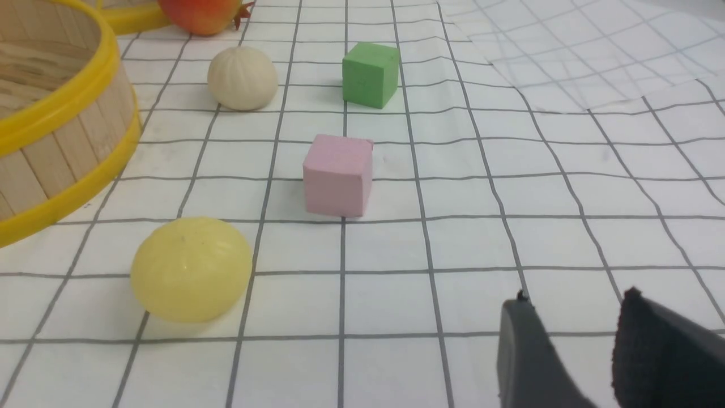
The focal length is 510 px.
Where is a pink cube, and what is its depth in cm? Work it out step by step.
Location: (338, 160)
Edges: (332, 215), (341, 137)
Size in pixels = sqrt((341 - 332)**2 + (215 - 137)**2) = 79 px
Actual size ~ 4.7 cm
Depth = focal length * actual size / size in pixels = 510 * 4.7 / 79 = 30.3 cm
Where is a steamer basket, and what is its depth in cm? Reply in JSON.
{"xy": [69, 109], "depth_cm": 28.6}
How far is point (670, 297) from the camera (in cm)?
26.8
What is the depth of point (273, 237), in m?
0.295
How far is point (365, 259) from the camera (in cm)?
28.4
